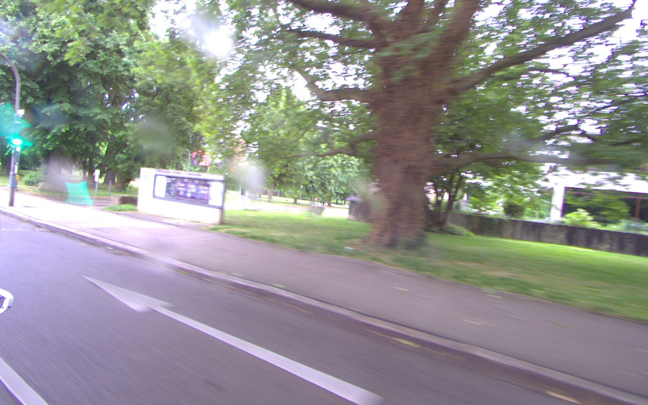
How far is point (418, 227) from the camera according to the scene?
9.35m

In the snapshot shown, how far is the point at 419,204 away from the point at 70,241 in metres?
8.94

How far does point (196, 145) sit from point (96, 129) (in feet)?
21.7

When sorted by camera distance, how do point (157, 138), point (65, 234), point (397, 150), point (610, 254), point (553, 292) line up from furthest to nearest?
point (157, 138)
point (610, 254)
point (65, 234)
point (397, 150)
point (553, 292)

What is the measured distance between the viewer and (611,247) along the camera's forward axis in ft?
65.8

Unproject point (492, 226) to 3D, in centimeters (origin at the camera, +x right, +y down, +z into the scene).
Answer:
(1132, 97, 2253)

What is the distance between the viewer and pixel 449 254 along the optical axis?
9.26 metres

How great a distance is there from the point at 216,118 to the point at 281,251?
6.63 metres

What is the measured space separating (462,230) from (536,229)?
15.5ft

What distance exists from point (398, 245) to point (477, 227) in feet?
52.5

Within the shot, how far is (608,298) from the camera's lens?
642cm

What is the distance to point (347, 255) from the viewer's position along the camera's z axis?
8303 millimetres

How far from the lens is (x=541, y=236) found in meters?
21.4

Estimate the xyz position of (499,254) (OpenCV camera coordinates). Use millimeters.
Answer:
(6448, 1540, 12319)

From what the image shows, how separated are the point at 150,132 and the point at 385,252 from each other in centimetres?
1840

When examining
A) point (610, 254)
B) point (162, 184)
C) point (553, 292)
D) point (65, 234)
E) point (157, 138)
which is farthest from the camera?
point (157, 138)

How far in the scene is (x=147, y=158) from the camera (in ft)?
87.5

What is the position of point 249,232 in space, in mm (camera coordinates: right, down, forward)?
(-2375, 642, 10449)

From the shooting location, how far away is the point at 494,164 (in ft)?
35.7

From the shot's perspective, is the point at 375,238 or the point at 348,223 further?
the point at 348,223

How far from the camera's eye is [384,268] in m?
7.55

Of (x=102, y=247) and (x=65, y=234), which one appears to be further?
(x=65, y=234)

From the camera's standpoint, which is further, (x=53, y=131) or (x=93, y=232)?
(x=53, y=131)
